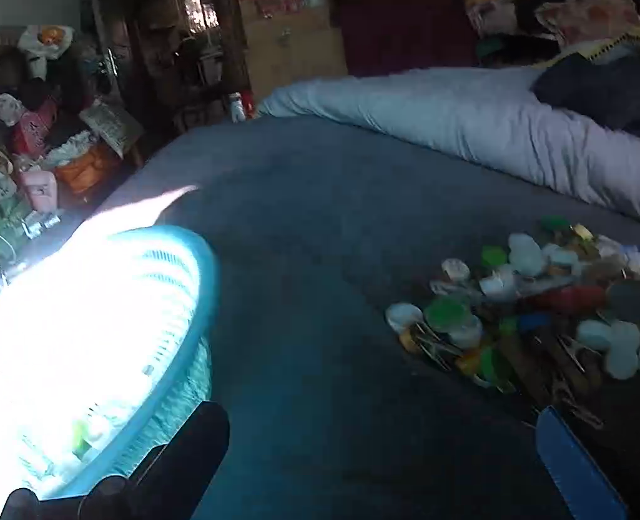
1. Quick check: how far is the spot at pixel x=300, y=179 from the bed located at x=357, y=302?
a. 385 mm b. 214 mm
a
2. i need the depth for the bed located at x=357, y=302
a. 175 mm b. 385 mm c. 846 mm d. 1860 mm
b
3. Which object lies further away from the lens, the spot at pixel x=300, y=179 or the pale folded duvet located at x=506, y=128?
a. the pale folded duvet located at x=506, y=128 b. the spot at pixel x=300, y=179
b
